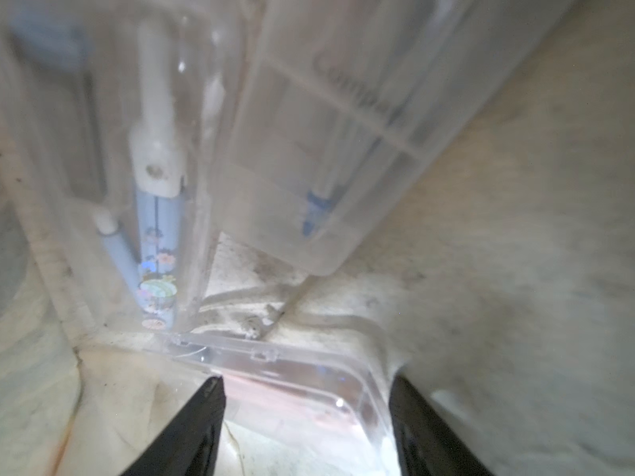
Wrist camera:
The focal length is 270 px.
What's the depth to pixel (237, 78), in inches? Approx. 3 in.
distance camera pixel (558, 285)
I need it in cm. Approx. 6 cm.
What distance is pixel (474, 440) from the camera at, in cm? Approx. 9 cm.
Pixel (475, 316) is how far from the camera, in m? Approx. 0.07 m.
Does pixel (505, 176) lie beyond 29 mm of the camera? Yep.
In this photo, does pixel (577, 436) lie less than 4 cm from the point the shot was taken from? Nope.
